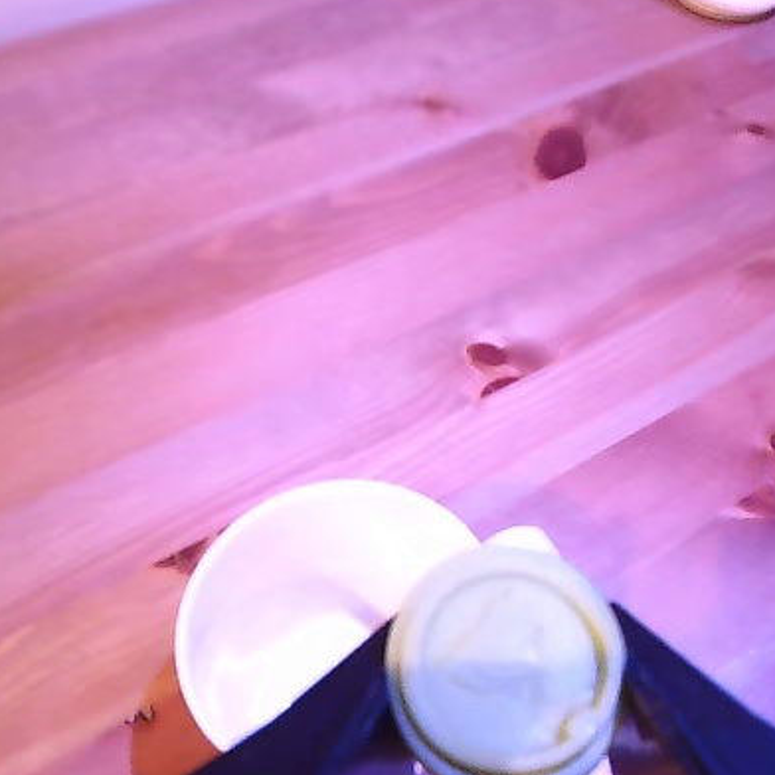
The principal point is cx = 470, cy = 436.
### Tell me the coordinates of the cup in the camera's frame of reference, where the axes are x right, y down, z forward, in centimeters.
[-5.2, 5.1, 28.6]

### I need the 3D location of the capsule in the camera's coordinate frame (x right, y down, z forward). What is it in centimeters?
[0.4, 2.7, 10.4]

